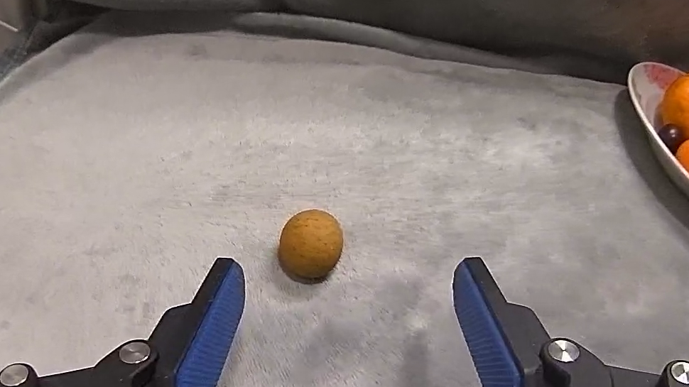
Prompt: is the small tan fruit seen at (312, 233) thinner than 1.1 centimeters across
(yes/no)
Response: no

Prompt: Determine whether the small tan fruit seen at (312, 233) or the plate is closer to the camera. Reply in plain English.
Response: It looks like the small tan fruit is nearer.

